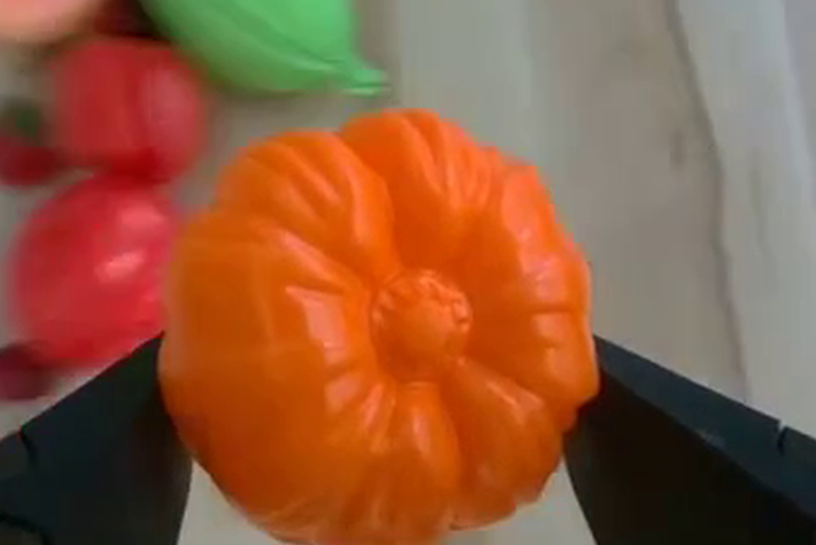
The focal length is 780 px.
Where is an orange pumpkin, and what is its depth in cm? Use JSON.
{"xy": [375, 330], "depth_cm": 8.6}
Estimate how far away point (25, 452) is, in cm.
7.0
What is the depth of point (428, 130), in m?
0.095
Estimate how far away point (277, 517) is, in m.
0.084
